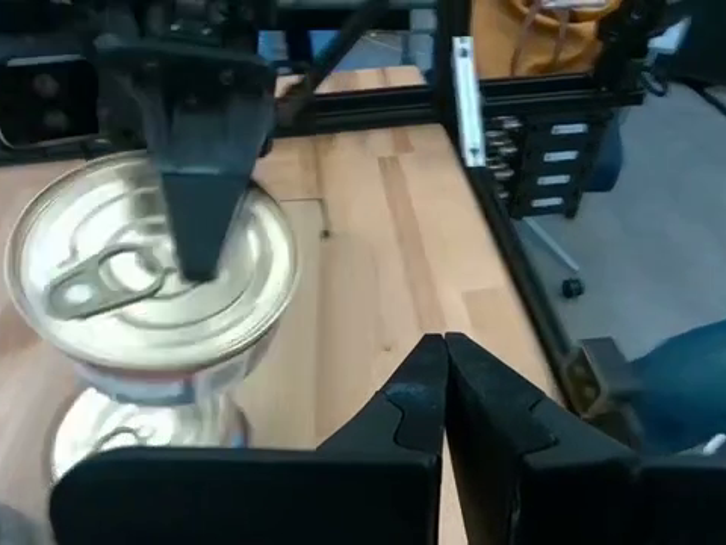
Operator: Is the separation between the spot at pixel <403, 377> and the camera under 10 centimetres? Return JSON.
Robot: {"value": true}
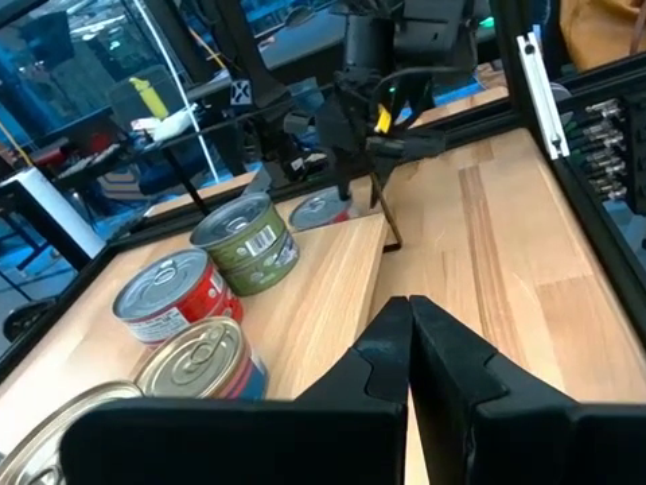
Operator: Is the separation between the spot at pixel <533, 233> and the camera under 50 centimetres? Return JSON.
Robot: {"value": true}
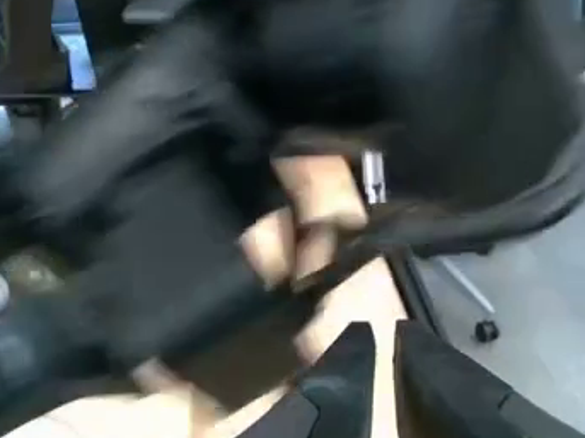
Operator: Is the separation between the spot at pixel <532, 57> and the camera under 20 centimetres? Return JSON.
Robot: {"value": true}
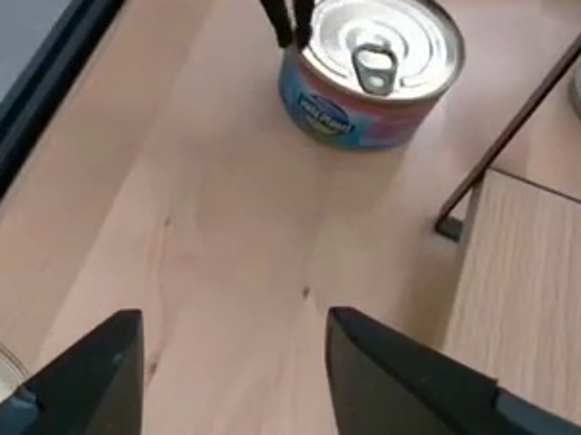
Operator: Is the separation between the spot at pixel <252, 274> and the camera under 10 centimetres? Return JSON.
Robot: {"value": false}
